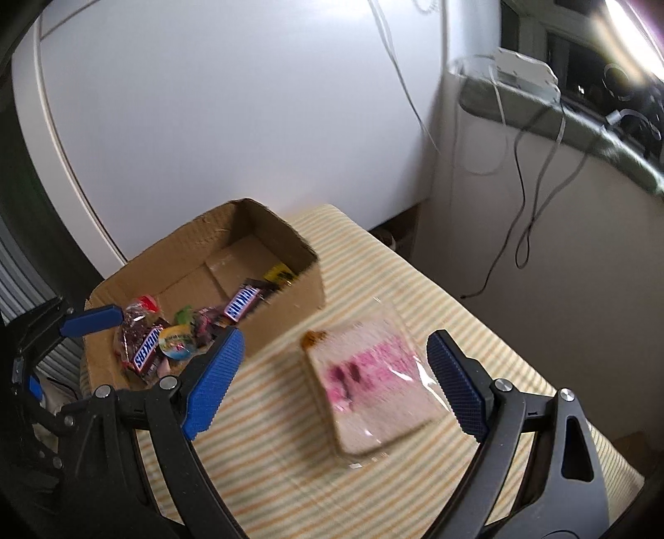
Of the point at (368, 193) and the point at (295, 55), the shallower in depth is the point at (295, 55).
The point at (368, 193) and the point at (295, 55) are 28.6 cm apart.
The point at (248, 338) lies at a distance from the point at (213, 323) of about 4.3 cm.
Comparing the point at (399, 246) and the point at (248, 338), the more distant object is the point at (399, 246).
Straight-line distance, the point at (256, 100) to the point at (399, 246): 54.5 cm.
